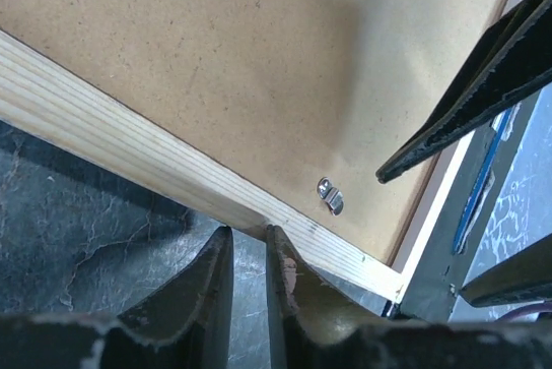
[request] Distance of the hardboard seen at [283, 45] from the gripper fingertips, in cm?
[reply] 6.5 cm
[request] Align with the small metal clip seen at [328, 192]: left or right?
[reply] Right
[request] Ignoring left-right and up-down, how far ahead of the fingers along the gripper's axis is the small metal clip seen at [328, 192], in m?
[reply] 0.033 m
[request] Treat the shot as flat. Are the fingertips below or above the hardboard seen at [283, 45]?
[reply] Below
